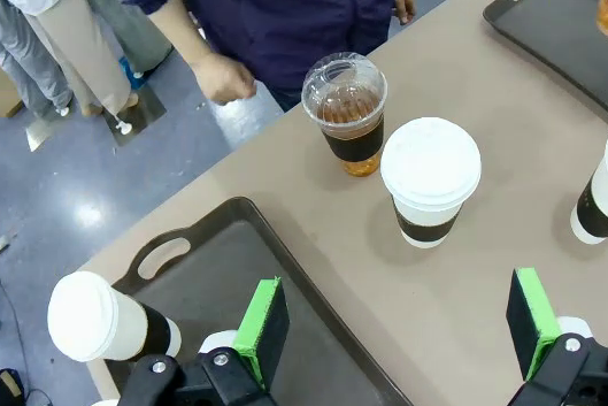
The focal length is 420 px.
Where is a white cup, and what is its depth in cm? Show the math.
Pixel: (430, 162)
Endpoints: (383, 153), (464, 203)
Apparent size = √((464 − 383)² + (203 − 153)²) = 95 px
Physical size ≈ 8.4 cm
Depth = focal length × physical size ÷ apparent size = 420 × 8.4 ÷ 95 = 37.1 cm
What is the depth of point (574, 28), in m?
0.600
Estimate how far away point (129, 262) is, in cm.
55.3
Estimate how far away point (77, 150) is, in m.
1.957
